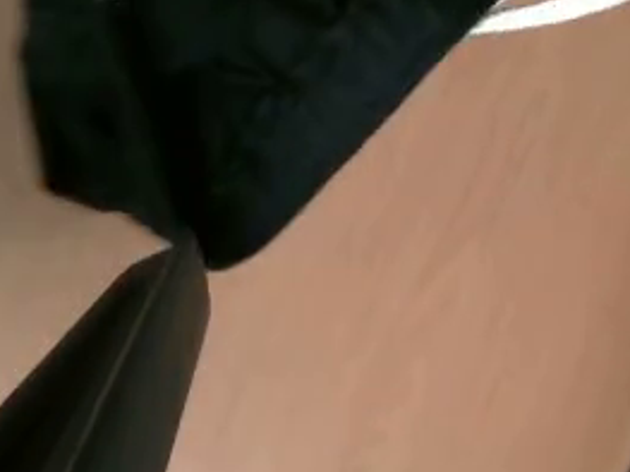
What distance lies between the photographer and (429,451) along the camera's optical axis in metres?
0.78

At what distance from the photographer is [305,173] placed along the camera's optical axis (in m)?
0.36

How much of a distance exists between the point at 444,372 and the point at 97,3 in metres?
0.55

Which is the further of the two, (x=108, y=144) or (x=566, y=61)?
(x=566, y=61)

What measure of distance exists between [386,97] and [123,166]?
11.8 cm

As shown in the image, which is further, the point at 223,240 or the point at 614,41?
the point at 614,41

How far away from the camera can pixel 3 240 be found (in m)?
0.68

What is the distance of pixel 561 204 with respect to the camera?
0.83m

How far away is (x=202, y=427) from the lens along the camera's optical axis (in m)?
0.72

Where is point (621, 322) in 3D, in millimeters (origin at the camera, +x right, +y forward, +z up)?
(349, 855, -97)

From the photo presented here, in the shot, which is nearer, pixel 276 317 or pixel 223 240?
pixel 223 240

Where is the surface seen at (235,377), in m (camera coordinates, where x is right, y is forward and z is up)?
(-0.069, 0.729, -0.130)

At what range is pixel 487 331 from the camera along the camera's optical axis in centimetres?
80.3

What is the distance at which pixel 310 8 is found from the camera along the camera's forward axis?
1.180 ft

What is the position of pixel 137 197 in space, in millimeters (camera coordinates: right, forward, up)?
(-75, 359, 16)

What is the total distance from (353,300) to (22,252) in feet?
0.94

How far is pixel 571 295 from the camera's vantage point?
834mm

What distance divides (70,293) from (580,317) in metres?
0.52

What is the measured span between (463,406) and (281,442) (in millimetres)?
192

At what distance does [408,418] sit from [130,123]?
0.51 m

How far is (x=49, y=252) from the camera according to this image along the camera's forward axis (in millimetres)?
691
